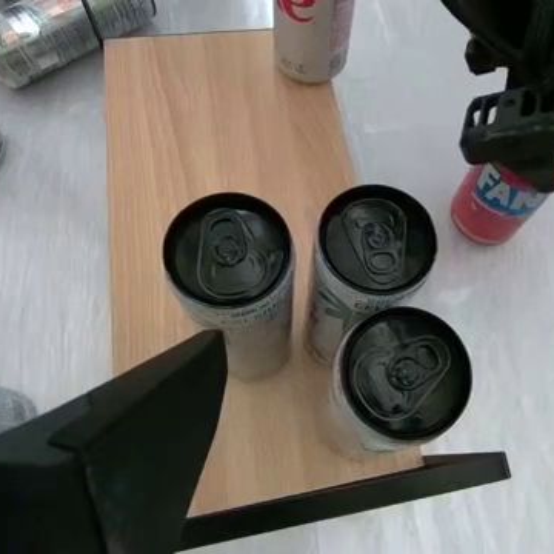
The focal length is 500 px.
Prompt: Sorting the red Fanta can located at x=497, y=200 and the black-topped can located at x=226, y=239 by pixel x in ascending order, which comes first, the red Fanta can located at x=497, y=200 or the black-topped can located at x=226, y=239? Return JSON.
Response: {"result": "the black-topped can"}

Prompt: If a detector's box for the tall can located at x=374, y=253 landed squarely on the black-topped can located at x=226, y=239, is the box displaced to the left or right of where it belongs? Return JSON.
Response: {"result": "left"}

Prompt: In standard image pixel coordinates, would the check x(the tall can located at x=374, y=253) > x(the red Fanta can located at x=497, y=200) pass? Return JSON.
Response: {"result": "no"}

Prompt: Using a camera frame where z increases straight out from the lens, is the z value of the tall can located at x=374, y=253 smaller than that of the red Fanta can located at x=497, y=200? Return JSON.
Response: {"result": "yes"}

